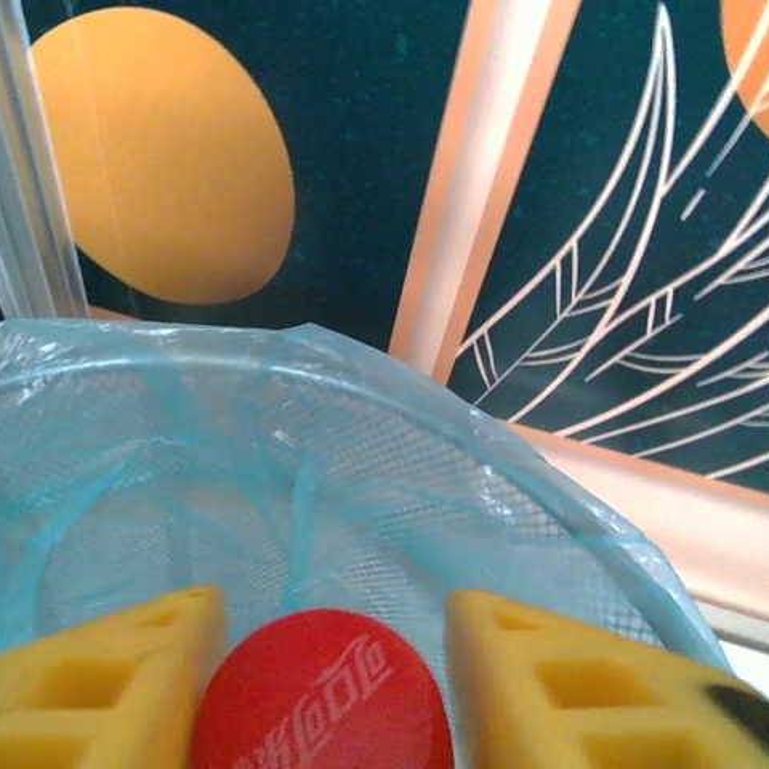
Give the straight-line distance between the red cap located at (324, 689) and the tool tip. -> 1.8 cm.
